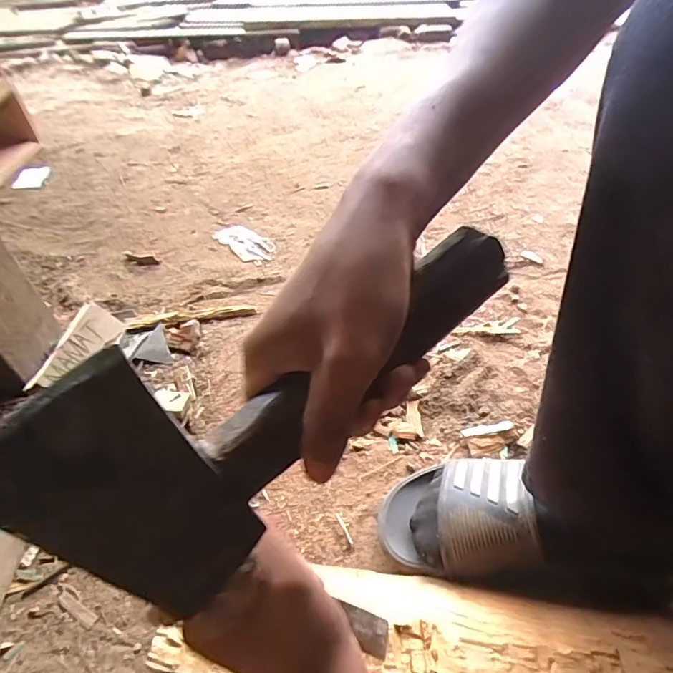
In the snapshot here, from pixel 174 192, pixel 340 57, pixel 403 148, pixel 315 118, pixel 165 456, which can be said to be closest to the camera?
pixel 165 456

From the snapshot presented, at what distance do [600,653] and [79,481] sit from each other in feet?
1.227

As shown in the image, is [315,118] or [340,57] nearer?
[315,118]

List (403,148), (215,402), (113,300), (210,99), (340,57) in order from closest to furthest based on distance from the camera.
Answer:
(403,148) → (215,402) → (113,300) → (210,99) → (340,57)

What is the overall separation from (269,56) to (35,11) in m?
0.793

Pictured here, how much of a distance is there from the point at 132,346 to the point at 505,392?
1.619 ft

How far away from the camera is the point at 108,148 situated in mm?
1054

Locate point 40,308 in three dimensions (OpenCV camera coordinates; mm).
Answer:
(-392, -37, 622)

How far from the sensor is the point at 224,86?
4.542 ft

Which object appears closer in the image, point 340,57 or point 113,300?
point 113,300

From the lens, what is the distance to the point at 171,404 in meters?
0.565

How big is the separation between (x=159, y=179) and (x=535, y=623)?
0.985 metres

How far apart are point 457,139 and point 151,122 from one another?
1134 mm

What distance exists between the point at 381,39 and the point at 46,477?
5.825 feet

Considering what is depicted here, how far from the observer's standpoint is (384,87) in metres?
1.308

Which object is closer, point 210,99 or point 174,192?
point 174,192

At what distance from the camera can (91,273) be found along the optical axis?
769mm

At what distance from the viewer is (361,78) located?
4.392 feet

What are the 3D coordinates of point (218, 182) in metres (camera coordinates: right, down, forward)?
(-0.243, -0.314, 0.961)

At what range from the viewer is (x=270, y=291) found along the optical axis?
0.723 metres

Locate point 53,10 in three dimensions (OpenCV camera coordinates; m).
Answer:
(-0.890, -1.026, 1.476)

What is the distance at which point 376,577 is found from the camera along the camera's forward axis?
0.401 metres

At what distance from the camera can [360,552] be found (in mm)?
444
